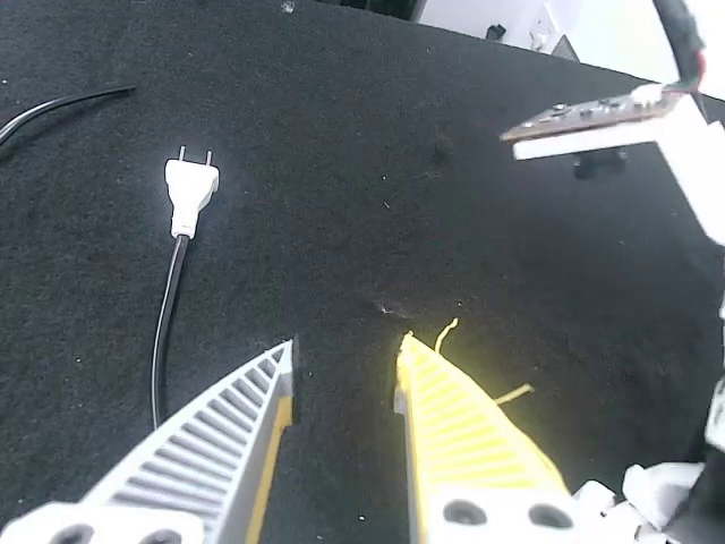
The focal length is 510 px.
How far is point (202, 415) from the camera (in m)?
0.099
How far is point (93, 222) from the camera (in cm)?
22.3
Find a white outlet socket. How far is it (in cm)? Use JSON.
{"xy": [545, 33], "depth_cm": 79.0}
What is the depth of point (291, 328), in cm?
21.5
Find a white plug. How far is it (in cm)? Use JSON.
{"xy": [193, 181], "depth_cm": 23.6}
